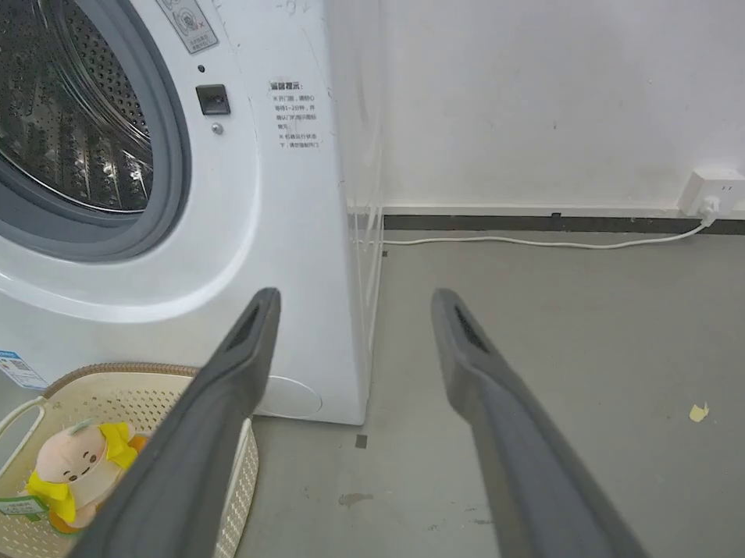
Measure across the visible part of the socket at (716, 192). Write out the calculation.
Physical size: about 11.5 cm
Edges: (683, 191), (744, 193)
Apparent size = sqrt((744 - 683)^2 + (193 - 191)^2) = 61 px
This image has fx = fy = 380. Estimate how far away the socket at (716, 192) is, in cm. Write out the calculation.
Distance from the camera = focal length * physical size / apparent size = 380 * 11.5 / 61 = 71.6 cm
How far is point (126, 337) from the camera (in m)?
0.49
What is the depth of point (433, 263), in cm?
85.4
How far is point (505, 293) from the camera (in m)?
0.76
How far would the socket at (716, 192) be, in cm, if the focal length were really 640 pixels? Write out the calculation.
Distance from the camera = focal length * physical size / apparent size = 640 * 11.5 / 61 = 120.7 cm
